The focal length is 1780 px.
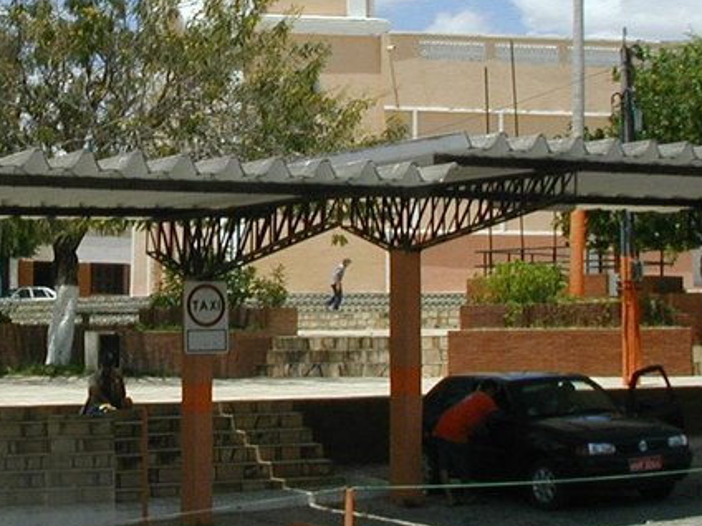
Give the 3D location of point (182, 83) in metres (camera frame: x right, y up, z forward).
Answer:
(-3.02, 3.23, 31.84)

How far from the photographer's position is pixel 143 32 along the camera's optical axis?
104ft

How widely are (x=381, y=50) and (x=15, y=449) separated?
3220 cm

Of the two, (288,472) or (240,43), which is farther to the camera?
(240,43)

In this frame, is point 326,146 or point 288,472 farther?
point 326,146

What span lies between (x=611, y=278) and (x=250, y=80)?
11.5 metres

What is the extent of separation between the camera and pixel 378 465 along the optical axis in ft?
73.8

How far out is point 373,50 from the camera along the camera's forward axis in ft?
165

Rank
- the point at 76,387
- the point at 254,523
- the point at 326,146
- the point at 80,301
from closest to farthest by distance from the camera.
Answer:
1. the point at 254,523
2. the point at 76,387
3. the point at 326,146
4. the point at 80,301

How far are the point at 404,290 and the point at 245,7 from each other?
1598cm

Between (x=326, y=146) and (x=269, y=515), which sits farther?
(x=326, y=146)

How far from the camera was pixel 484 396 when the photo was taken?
19.6 m

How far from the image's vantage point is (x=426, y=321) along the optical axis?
3918 cm

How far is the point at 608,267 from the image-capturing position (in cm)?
4160

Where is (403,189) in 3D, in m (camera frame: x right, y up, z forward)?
(0.48, 0.68, 16.49)

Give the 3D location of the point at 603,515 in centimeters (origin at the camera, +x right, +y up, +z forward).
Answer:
(249, -250, 1798)

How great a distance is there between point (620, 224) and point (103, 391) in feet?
55.0

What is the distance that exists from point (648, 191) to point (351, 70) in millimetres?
29310

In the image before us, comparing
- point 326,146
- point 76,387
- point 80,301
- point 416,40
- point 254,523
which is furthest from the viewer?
point 416,40

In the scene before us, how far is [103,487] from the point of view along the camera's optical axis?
1910 cm

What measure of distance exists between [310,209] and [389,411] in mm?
3665

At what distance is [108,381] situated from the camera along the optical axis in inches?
804

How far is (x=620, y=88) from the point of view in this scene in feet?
158
